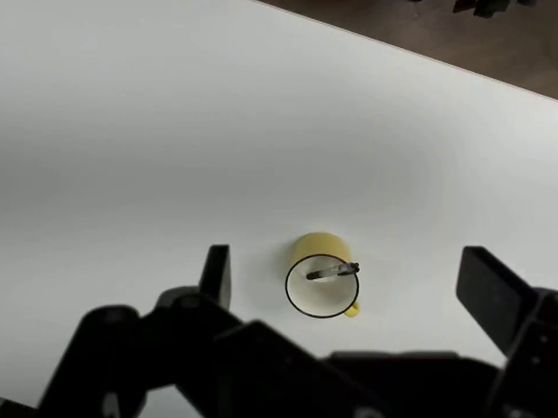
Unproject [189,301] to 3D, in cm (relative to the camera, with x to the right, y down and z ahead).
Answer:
(-2.4, 2.5, 11.4)

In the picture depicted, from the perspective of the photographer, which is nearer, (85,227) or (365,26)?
(85,227)

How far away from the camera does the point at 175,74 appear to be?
1.815 feet

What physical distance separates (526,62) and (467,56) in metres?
0.173

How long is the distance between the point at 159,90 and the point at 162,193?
14.6cm

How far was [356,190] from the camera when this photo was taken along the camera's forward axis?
0.597 metres

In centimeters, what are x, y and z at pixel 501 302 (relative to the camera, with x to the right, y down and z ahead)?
(6.8, 2.9, 13.3)

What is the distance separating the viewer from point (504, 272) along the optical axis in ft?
0.443

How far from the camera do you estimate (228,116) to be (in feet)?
1.869

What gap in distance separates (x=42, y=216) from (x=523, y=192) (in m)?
0.696

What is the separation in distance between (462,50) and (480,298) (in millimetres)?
1340

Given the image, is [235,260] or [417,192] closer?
[417,192]

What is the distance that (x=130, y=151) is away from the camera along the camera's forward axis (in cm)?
59.6

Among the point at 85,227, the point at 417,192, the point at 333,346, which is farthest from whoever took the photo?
the point at 333,346

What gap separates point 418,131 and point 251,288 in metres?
0.336

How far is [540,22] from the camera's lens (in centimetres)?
125.7

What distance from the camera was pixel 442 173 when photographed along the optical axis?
58.0cm

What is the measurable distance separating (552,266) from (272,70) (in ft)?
1.575

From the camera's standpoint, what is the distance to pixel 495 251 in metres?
0.616

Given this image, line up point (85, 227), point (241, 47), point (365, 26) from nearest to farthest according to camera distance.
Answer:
point (241, 47), point (85, 227), point (365, 26)

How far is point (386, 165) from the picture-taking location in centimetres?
58.1

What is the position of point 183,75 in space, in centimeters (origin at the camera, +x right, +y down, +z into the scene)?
(-12.4, -17.5, 55.3)

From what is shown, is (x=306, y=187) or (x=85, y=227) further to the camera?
(x=85, y=227)
